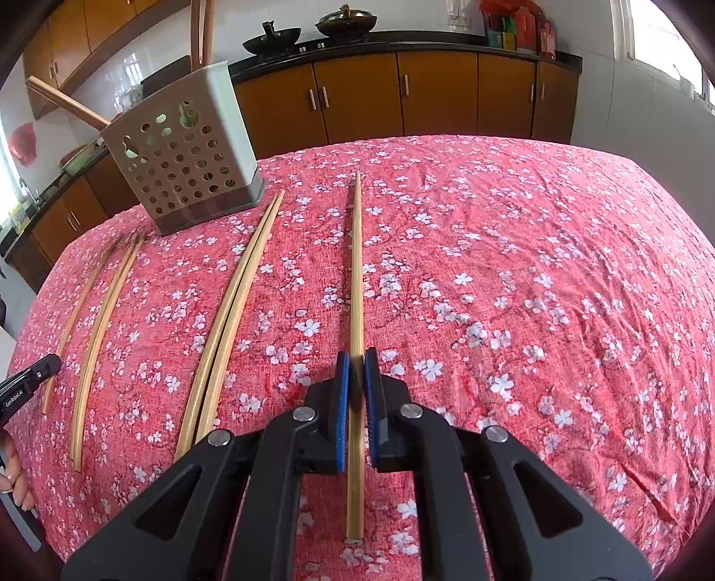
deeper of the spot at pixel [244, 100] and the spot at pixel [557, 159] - the spot at pixel [244, 100]
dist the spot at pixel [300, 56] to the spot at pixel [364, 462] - 136.7 cm
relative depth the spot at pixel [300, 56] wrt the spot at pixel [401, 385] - 77.7 cm
